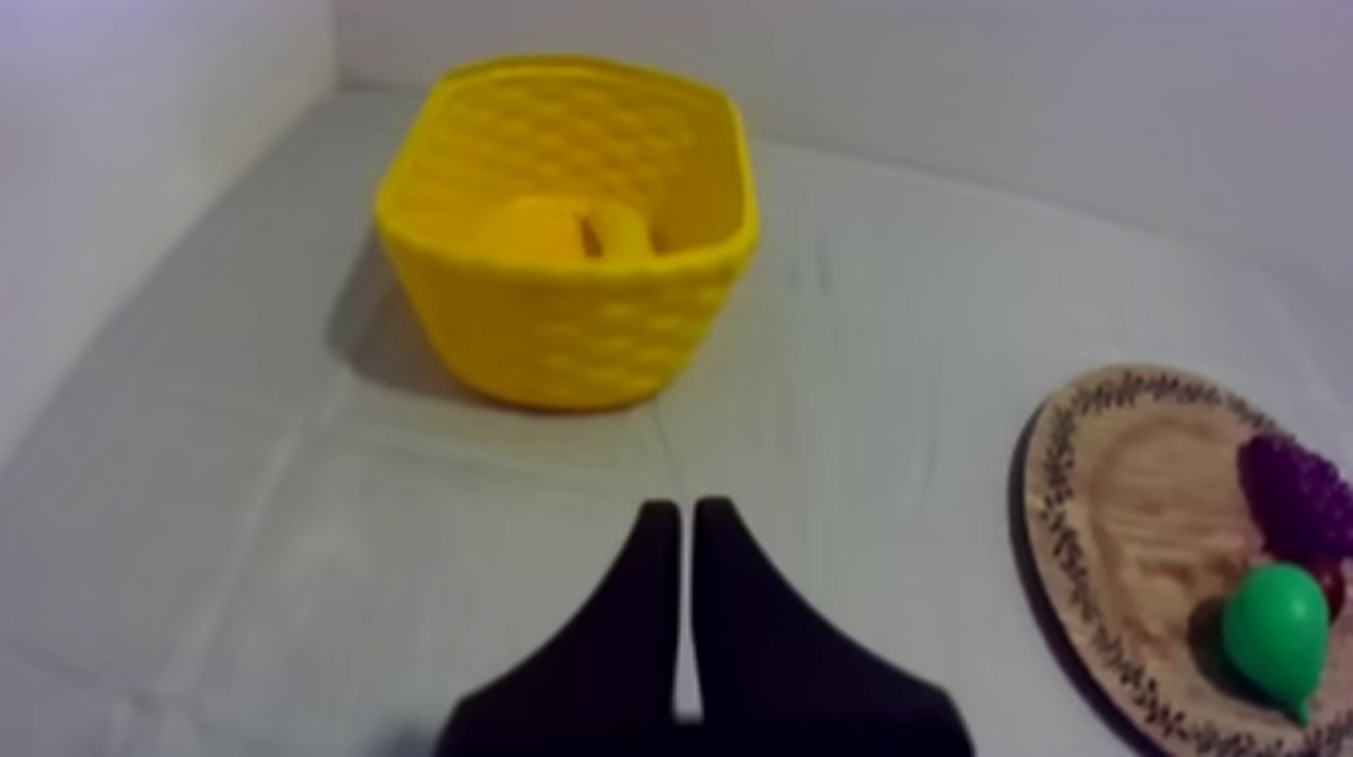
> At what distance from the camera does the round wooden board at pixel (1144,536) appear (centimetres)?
I'd estimate 41.0 centimetres.
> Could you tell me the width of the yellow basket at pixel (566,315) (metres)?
Around 0.183 metres, I'd say.
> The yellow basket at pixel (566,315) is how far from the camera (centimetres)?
I'd estimate 36.5 centimetres.
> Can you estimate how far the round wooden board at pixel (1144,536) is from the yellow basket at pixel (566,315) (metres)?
They're about 0.365 metres apart.
